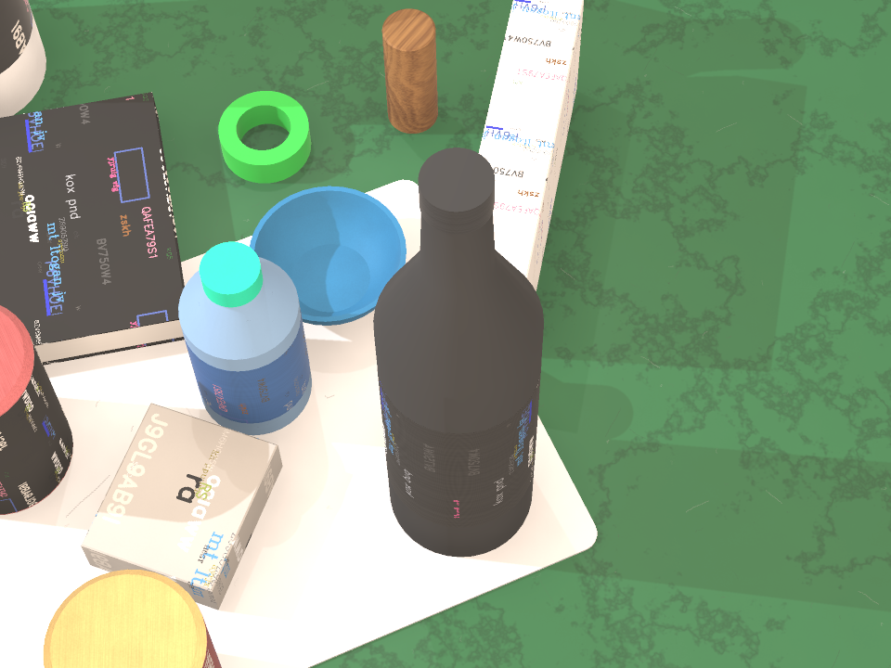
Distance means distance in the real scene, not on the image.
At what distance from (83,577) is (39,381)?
11.4 cm

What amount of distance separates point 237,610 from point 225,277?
17.8cm

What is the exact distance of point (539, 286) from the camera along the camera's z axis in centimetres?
105.2

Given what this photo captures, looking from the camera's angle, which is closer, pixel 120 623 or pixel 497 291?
pixel 497 291

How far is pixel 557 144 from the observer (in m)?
1.017

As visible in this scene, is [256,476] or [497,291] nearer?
[497,291]

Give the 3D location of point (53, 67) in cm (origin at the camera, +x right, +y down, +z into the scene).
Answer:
(-23.8, -16.2, 113.0)

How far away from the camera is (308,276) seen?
1051mm

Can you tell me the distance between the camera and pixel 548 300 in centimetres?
104.8

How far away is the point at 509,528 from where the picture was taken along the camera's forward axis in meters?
0.963

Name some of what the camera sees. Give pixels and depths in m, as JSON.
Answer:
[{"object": "cylinder", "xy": [410, 70], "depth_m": 1.047}]

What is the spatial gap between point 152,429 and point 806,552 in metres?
0.349

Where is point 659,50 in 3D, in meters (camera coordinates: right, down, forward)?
(0.130, -0.172, 1.130)

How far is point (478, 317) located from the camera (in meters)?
0.784

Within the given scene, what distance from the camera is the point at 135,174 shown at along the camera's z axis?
1.062 meters

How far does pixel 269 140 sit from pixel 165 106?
2.69 inches

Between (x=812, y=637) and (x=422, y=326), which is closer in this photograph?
(x=422, y=326)

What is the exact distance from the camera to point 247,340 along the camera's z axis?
927 millimetres
